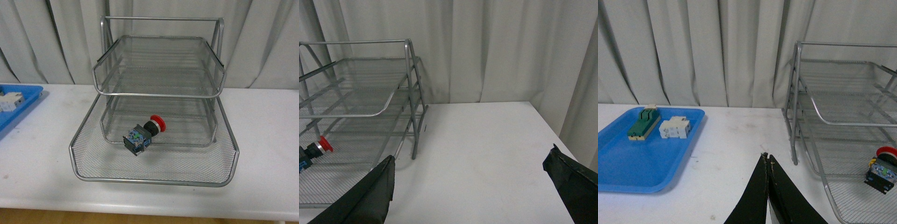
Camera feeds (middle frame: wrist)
Q1. whats closer to the camera the rack at column 411, row 93 or the point at column 419, row 203
A1. The point at column 419, row 203 is the nearer one.

Q2. What depth would a depth sensor at the camera report for the point at column 495, row 204?
A2. Estimated at 358 mm.

Q3. Give me the range from the camera to the point at column 505, row 54.
A3. Looks like 622 mm.

Q4. Need depth of the point at column 425, row 125 from the camera.
A4. It's roughly 604 mm from the lens.

Q5. Between the rack at column 411, row 93 and the point at column 495, row 204, how far is it?
A5. About 294 mm.

Q6. For this image, determine the depth of the point at column 567, row 162.
A6. It's roughly 84 mm from the lens.

Q7. What depth would a depth sensor at the camera report for the point at column 470, row 193?
A7. Roughly 381 mm.

Q8. Range to the point at column 359, row 209?
A8. It's roughly 67 mm from the lens.

